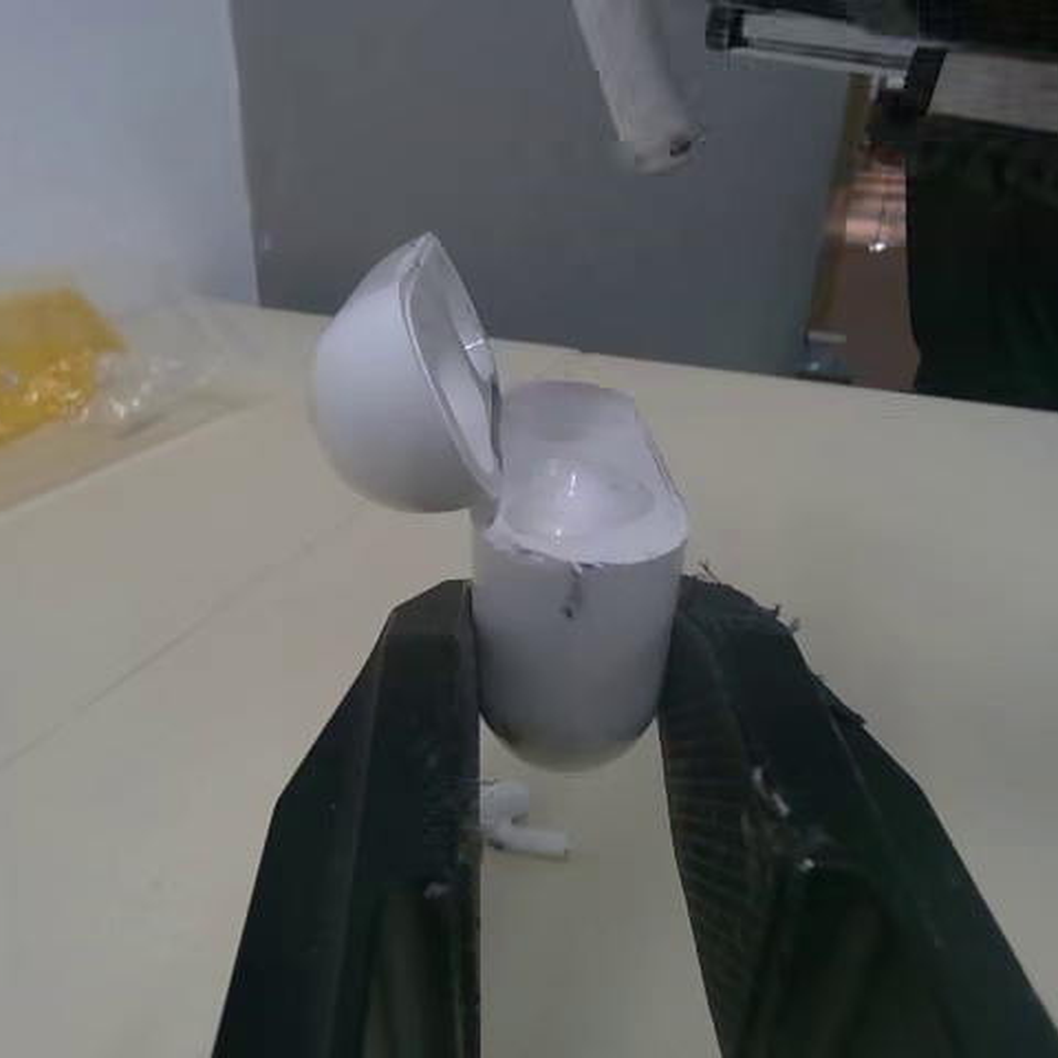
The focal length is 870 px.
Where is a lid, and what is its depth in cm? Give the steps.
Position in the image: (402, 395)
Edge pixels: (360, 284), (451, 509)
Span in pixels = √((451 − 360)² + (509 − 284)²) = 243 px
True span ≈ 2.2 cm
Distance from the camera = focal length × true span ÷ span in pixels = 870 × 2.2 ÷ 243 = 7.9 cm
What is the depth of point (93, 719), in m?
0.28
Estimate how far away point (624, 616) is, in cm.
7.7
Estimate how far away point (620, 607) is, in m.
0.08
